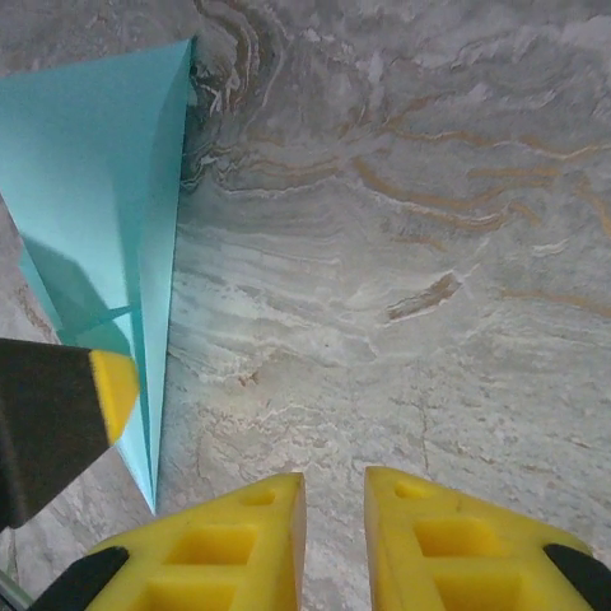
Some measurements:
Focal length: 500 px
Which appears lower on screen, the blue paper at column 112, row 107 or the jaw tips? the jaw tips
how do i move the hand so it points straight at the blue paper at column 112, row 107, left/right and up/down 97 mm left, then 58 mm up
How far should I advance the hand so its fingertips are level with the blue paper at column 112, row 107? 166 mm
